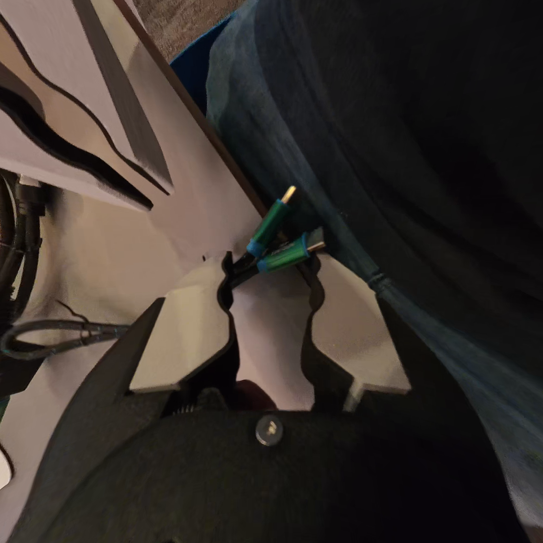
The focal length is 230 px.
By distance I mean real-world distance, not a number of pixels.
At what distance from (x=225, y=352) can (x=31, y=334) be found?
0.261m

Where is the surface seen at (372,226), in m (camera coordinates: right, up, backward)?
(0.059, 0.026, -0.132)

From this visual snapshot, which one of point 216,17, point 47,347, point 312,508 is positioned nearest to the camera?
point 312,508

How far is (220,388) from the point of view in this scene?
0.074 m

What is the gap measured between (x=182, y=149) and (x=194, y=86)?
36.3 centimetres

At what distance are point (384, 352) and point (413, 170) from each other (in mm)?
70

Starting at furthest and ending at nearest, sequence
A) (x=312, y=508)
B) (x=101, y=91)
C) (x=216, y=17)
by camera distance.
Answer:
(x=216, y=17)
(x=101, y=91)
(x=312, y=508)

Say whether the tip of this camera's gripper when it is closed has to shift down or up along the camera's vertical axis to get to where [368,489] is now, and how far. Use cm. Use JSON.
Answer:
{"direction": "down", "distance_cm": 5.0}

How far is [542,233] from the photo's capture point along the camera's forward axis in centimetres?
7.2

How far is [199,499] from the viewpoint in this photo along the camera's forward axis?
0.040 m

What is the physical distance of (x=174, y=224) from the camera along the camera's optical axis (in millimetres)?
157

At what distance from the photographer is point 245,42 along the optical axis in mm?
168

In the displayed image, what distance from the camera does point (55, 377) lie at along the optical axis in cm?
21.8

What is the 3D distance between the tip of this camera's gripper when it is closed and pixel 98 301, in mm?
153

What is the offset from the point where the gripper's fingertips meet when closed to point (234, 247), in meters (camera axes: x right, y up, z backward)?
(-0.025, 0.005, -0.006)

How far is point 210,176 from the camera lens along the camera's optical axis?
5.69 inches

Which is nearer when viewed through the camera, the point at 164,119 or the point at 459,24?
the point at 459,24

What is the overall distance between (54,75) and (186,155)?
0.084 meters

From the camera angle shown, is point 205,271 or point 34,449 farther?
point 34,449

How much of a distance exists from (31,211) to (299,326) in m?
0.212

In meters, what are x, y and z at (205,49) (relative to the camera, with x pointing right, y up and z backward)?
(-0.117, 0.393, -0.403)

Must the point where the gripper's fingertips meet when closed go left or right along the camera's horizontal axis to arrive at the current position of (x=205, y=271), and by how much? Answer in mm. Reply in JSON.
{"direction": "left", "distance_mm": 31}

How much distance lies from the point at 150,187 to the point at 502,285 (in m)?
0.200

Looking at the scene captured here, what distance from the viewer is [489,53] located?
0.048m

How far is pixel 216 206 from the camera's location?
147 millimetres

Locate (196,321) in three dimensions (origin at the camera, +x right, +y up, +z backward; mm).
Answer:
(-26, -18, -80)
